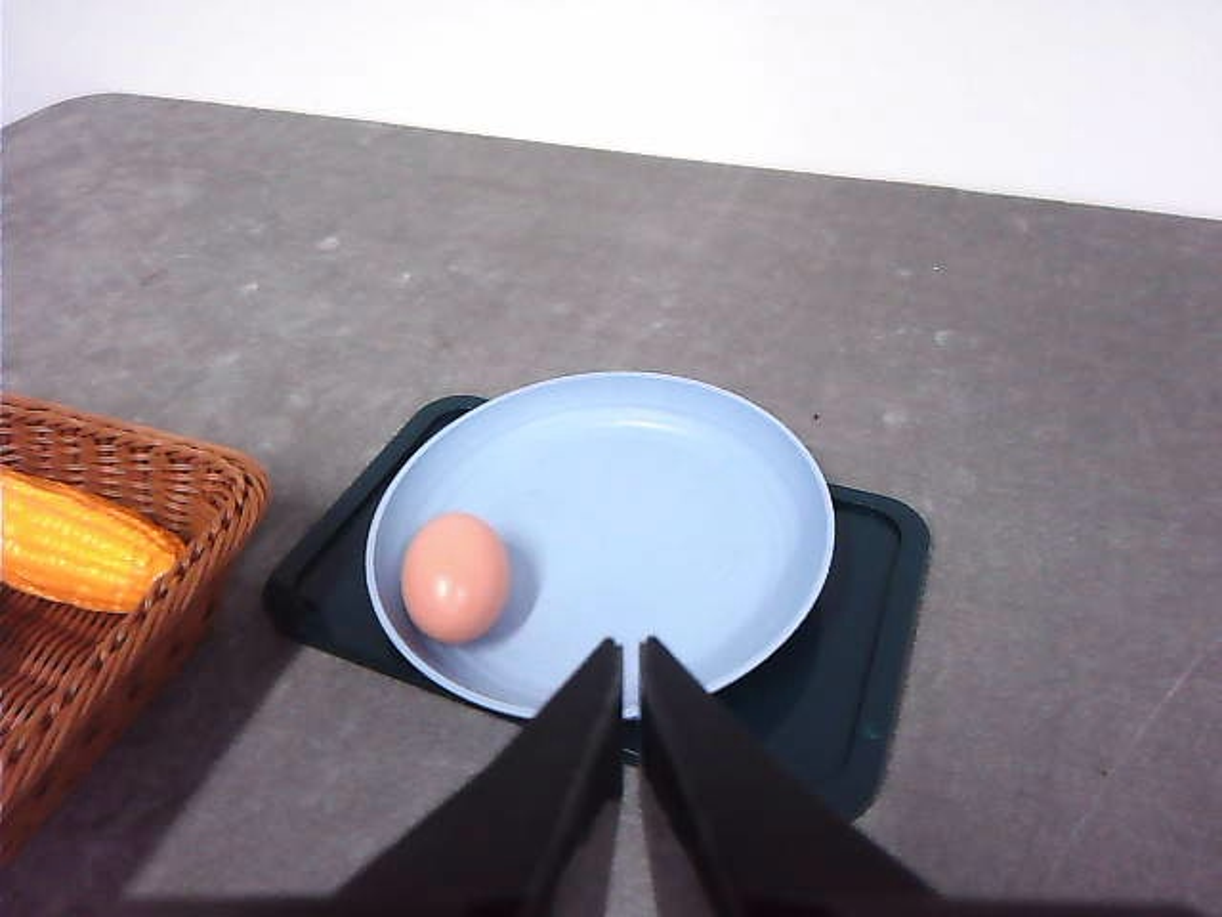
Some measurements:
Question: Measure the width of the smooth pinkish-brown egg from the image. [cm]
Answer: About 4.3 cm.

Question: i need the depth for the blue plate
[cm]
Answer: About 40.5 cm.

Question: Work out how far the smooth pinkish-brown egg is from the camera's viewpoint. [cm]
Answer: About 33.7 cm.

